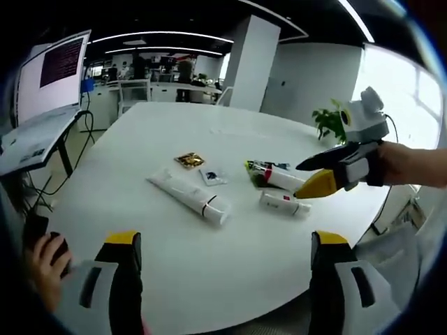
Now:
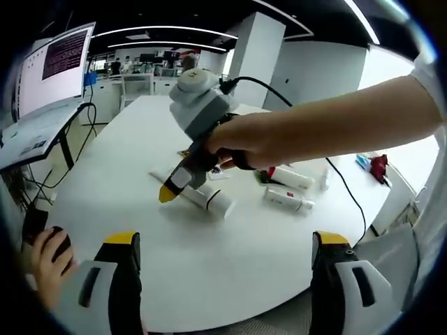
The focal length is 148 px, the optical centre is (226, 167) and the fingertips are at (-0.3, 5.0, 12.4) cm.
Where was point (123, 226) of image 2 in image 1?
[124, 230]
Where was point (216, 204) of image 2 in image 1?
[212, 210]
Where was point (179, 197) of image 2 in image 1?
[176, 203]
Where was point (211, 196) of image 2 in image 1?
[207, 202]
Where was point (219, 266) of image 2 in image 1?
[217, 269]
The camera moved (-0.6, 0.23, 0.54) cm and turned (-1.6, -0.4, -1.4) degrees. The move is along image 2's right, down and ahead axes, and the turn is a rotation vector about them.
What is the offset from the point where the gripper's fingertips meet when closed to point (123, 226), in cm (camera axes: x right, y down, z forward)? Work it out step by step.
Same point in image 1: (124, 230)
Lens distortion: too large to triangulate
Estimated depth ≈ 17.9 cm
Right of the camera ≈ -16.2 cm
Down from the camera ≈ 9.4 cm
From the fingertips = (right, down, depth) - fingertips = (-16.2, 9.4, 17.9) - (-0.3, 5.0, 12.4) = (-15.9, 4.4, 5.5) cm
Between the fingers? no
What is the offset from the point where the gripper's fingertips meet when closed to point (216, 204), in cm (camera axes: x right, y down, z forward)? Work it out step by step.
Same point in image 1: (212, 210)
Lens distortion: small
Without the rotation = (212, 210) rotated by (1.6, 0.4, 1.4) degrees = (212, 205)
Parallax in x = 212 - 216 = -4 px, too small to triangulate
Estimated depth ≈ 23.3 cm
Right of the camera ≈ -1.5 cm
Down from the camera ≈ 6.1 cm
From the fingertips = (right, down, depth) - fingertips = (-1.5, 6.1, 23.3) - (-0.3, 5.0, 12.4) = (-1.2, 1.1, 10.9) cm
Between the fingers? no
